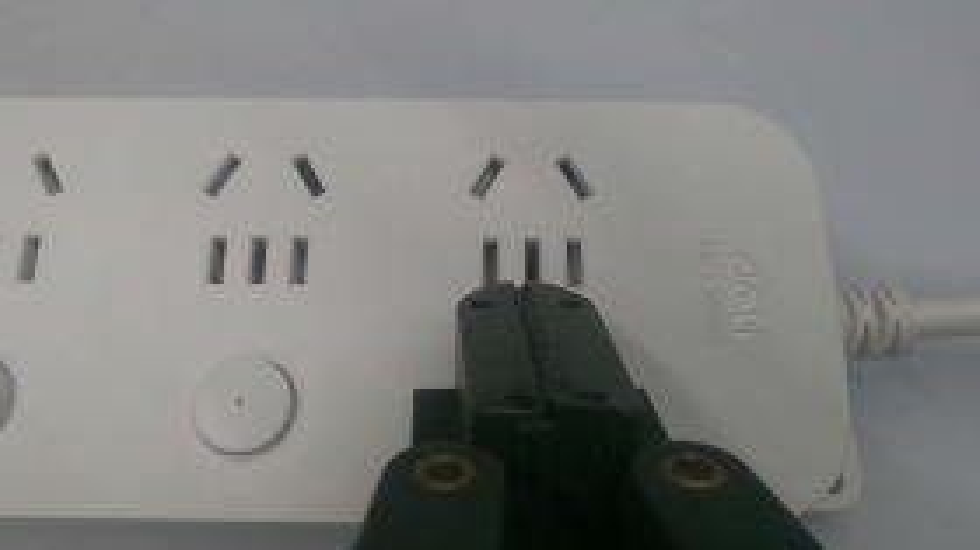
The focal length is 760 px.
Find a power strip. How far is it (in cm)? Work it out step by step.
Location: (64, 310)
Endpoints: (275, 520), (277, 103)
Size in pixels = √((277 − 275)² + (520 − 103)²) = 417 px
Real size ≈ 6.5 cm
Distance from the camera = focal length × real size ÷ size in pixels = 760 × 6.5 ÷ 417 = 11.8 cm
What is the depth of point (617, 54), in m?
0.16
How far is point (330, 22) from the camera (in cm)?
16.6
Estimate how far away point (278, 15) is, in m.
0.17
